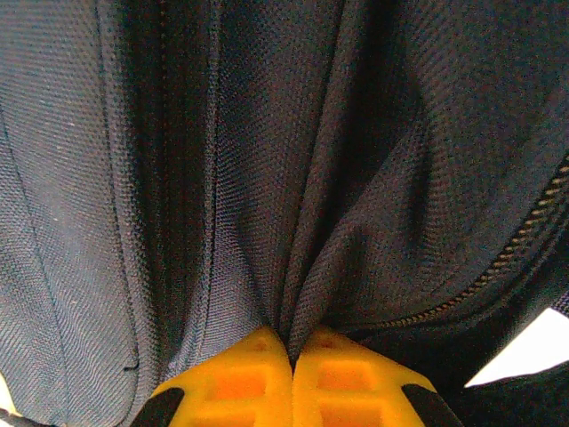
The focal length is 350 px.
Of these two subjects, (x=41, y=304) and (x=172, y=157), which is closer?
(x=172, y=157)

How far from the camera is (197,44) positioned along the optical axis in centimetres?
6.8

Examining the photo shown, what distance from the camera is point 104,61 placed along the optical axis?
0.063 meters

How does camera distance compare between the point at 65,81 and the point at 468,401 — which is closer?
the point at 65,81

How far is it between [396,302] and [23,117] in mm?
95

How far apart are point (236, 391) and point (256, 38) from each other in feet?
0.226

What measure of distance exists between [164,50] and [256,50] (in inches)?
0.70

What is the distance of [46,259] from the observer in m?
0.099

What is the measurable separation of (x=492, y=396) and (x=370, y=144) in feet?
0.243

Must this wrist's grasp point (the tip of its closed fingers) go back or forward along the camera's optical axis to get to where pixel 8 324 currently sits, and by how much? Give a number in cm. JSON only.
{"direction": "forward", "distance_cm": 2.0}

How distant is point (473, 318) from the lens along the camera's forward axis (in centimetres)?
8.1

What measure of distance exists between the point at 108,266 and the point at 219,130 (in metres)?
0.045

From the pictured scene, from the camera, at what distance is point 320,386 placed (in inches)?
2.54

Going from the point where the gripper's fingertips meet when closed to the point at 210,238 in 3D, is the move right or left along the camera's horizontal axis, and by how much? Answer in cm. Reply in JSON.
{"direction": "left", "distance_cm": 2.1}

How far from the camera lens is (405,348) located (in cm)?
8.9

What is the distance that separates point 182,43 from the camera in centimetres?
6.7

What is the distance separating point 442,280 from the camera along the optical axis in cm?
7.7

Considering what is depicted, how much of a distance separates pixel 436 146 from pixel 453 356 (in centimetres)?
5.7

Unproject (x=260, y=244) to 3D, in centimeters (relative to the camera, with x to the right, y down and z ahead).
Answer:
(-0.7, 0.8, 8.8)

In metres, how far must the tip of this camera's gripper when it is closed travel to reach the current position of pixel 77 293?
0.062

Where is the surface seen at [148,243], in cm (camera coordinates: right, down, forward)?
(-3.3, 0.7, 8.4)

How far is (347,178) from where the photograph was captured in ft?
0.257

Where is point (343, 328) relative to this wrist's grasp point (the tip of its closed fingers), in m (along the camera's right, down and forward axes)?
(0.014, -0.004, 0.001)

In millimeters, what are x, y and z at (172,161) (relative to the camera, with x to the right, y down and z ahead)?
(-26, -12, 78)
